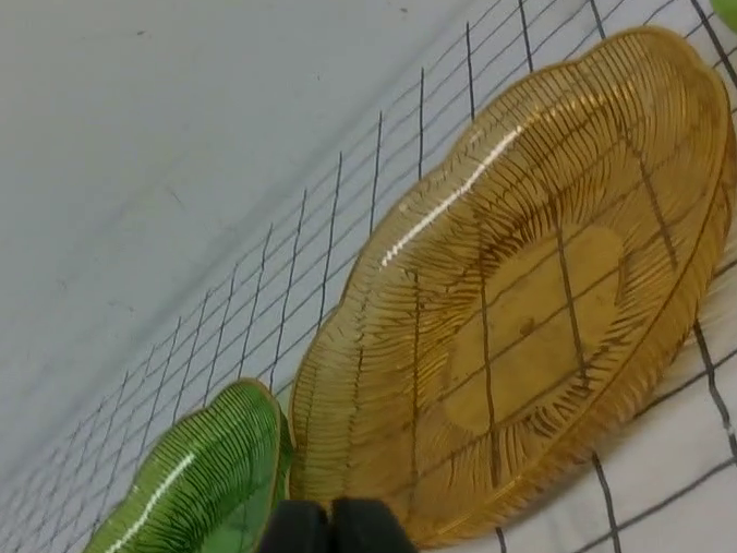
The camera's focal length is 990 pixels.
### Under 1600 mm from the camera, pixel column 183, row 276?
Yes.

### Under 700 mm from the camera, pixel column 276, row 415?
Yes.

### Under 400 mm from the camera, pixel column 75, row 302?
No.

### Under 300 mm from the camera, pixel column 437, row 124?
No.

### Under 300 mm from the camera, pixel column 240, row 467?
No.

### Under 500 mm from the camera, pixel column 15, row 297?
No.

